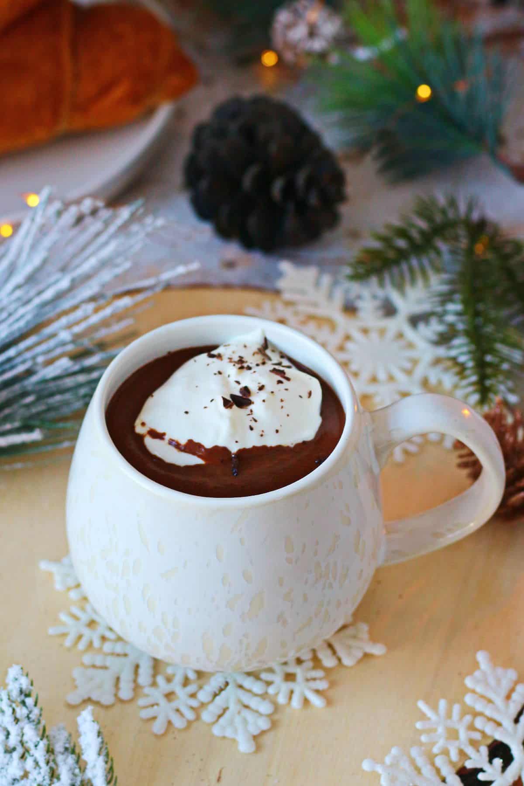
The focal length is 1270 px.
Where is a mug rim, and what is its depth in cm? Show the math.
Pixel: (227, 500)
Edge pixels: (93, 408), (354, 422)
Size in pixels = √((354 - 93)² + (422 - 408)²) = 261 px
Physical size ≈ 7.4 cm
Distance from the camera = focal length · physical size / size in pixels = 1270 · 7.4 / 261 = 36.0 cm
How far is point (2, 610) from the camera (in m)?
0.395
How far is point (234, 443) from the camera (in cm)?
35.3
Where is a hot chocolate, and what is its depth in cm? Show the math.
Pixel: (226, 420)
Edge pixels: (106, 420), (344, 417)
Size in pixels = √((344 - 106)² + (420 - 417)²) = 238 px
Physical size ≈ 6.8 cm
Distance from the camera = focal length · physical size / size in pixels = 1270 · 6.8 / 238 = 36.3 cm
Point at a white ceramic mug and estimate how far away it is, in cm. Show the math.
Pixel: (258, 538)
Edge pixels: (76, 567), (500, 460)
Size in pixels = √((500 - 76)² + (567 - 460)²) = 437 px
Physical size ≈ 12.2 cm
Distance from the camera = focal length · physical size / size in pixels = 1270 · 12.2 / 437 = 35.5 cm
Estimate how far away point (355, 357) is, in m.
0.487
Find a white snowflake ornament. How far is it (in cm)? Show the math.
Pixel: (182, 692)
Edge pixels: (50, 632), (380, 652)
Size in pixels = √((380 - 50)² + (652 - 632)²) = 331 px
Physical size ≈ 9.9 cm
Distance from the camera = focal length · physical size / size in pixels = 1270 · 9.9 / 331 = 38.0 cm
